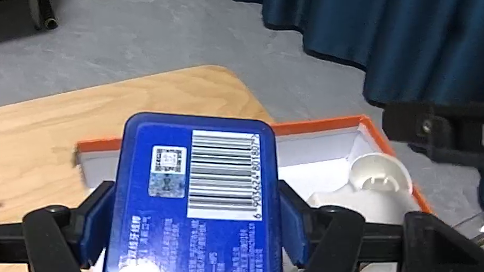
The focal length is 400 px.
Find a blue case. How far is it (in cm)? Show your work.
Location: (196, 217)
Edge pixels: (113, 212), (280, 214)
Span in the image = √((280 − 113)² + (214 − 212)²) = 167 px
True span ≈ 5.4 cm
Depth = focal length × true span / span in the image = 400 × 5.4 / 167 = 12.9 cm
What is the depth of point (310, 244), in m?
0.10
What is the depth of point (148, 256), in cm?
11.4
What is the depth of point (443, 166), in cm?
85.0
